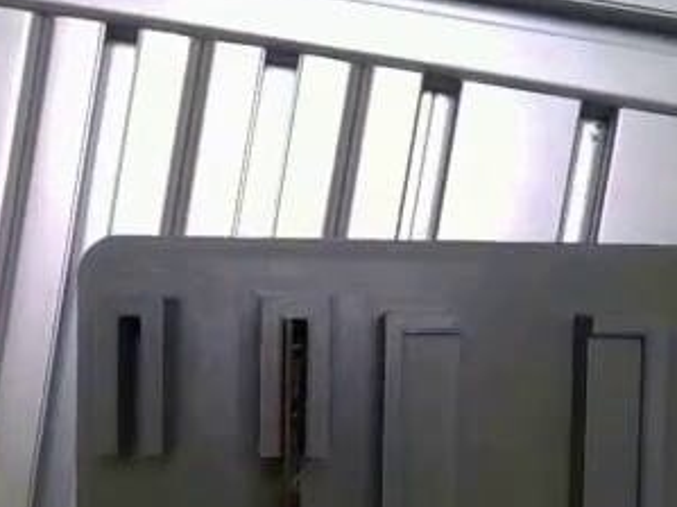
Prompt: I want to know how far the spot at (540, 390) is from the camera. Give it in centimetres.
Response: 21.4

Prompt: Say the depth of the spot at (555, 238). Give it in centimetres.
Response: 22.5

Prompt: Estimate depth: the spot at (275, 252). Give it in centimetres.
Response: 21.2

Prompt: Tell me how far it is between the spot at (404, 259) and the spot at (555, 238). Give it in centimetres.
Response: 3.9

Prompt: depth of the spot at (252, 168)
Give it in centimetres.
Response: 22.3

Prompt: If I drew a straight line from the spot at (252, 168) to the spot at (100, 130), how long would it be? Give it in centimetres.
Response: 3.8

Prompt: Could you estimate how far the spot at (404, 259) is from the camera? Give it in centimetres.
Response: 21.5

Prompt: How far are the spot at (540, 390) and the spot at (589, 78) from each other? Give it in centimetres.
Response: 7.8

